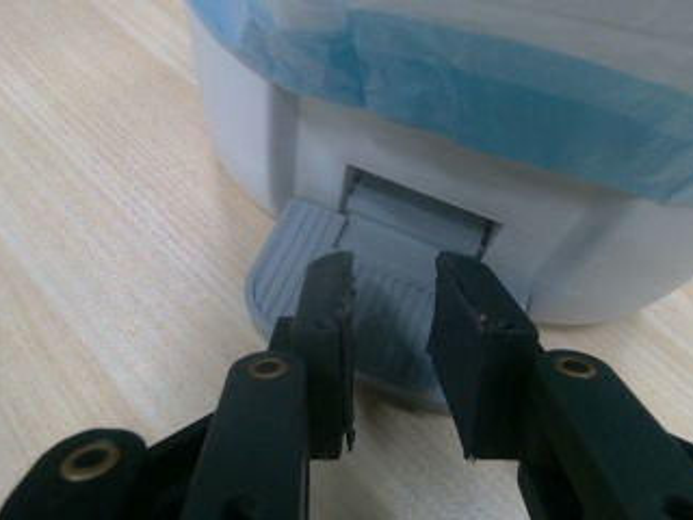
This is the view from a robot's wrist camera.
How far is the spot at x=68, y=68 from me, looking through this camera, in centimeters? roughly 17.4 centimeters
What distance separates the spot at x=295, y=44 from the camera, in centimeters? roughly 7.9 centimeters
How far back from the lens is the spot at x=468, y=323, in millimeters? roughly 75 millimeters
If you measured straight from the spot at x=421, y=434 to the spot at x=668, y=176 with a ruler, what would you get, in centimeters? roughly 7.5 centimeters
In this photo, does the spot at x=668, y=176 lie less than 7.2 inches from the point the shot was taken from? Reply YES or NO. YES
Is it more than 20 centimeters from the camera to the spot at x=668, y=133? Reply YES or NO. NO
